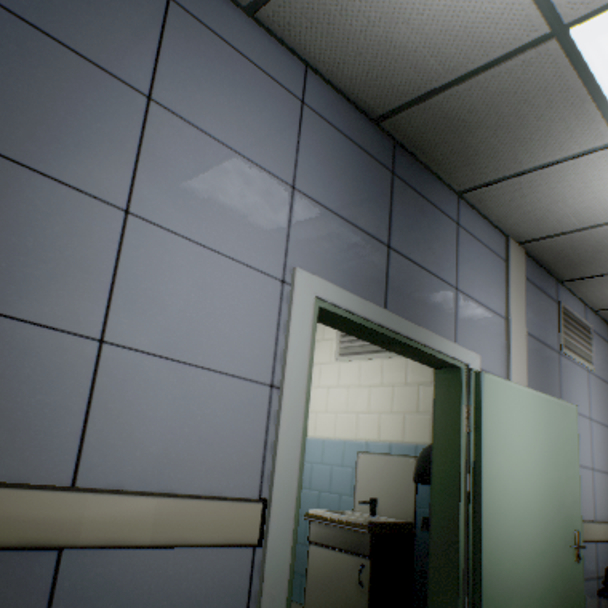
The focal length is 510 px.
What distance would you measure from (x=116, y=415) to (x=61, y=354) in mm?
278

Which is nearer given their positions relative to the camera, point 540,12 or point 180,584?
point 180,584

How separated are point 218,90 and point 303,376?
132 centimetres

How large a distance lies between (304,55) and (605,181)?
2.17 meters

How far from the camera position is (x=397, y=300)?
3082mm

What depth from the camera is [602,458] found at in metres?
5.51

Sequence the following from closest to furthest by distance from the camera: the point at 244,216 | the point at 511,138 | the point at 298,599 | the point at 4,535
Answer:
1. the point at 4,535
2. the point at 244,216
3. the point at 511,138
4. the point at 298,599

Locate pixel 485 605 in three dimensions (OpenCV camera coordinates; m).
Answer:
(1.07, 1.82, 3.12)

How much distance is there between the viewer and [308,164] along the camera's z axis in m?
2.64

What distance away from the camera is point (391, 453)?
4.43 metres

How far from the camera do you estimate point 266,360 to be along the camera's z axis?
2230mm

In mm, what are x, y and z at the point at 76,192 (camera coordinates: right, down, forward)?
(-782, -376, 1690)

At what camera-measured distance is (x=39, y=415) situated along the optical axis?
4.87 ft

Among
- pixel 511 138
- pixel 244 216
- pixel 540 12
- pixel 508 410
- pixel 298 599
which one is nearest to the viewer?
pixel 244 216

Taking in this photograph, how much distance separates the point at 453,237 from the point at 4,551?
10.6 feet

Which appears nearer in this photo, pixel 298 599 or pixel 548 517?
pixel 548 517

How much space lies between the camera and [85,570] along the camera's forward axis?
1.51 metres

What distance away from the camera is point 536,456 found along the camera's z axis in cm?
383

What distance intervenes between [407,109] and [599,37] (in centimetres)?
90

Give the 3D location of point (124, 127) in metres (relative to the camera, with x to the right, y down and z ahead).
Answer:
(-0.68, -0.65, 1.87)

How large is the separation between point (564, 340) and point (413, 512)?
2258mm

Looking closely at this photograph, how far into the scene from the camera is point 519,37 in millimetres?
2516

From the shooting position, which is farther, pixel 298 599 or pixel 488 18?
pixel 298 599
